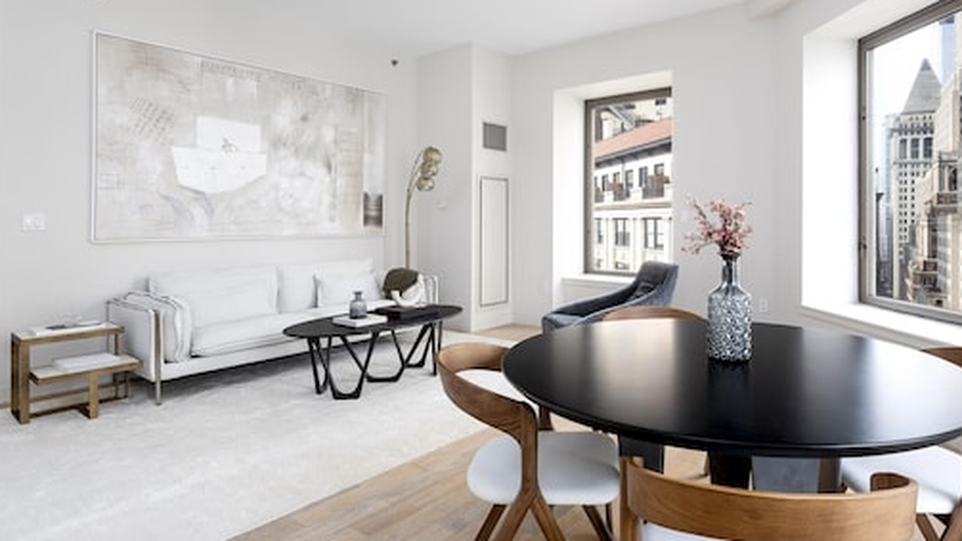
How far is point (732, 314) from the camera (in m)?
1.85
